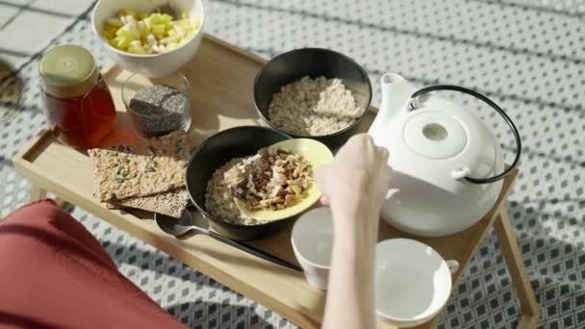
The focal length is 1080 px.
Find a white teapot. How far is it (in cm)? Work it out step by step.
Pixel: (438, 158)
Opposite edges: (399, 75), (463, 229)
Size in the image = √((463 − 399)² + (229 − 75)²) = 167 px
True size ≈ 18.7 cm
Depth = focal length × true size ÷ size in the image = 1080 × 18.7 ÷ 167 = 120.9 cm
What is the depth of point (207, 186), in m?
1.30
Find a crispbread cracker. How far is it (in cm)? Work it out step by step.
Pixel: (140, 167)
Opposite edges: (94, 178), (189, 154)
Size in the image = √((189 − 94)² + (178 − 154)²) = 98 px
True size ≈ 11.9 cm
Depth = focal length × true size ÷ size in the image = 1080 × 11.9 ÷ 98 = 131.1 cm
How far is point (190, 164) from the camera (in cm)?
128.4
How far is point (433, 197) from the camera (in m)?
1.20
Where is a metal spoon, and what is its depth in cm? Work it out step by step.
Pixel: (189, 226)
Opposite edges: (154, 216), (300, 268)
Size in the image = √((300 − 154)² + (268 − 216)²) = 155 px
True size ≈ 18.4 cm
Depth = focal length × true size ÷ size in the image = 1080 × 18.4 ÷ 155 = 128.2 cm
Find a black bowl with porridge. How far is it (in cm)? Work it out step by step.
Pixel: (313, 94)
Opposite edges: (254, 84), (368, 105)
Size in the image = √((368 − 254)² + (105 − 84)²) = 116 px
True size ≈ 14.9 cm
Depth = focal length × true size ÷ size in the image = 1080 × 14.9 ÷ 116 = 138.7 cm
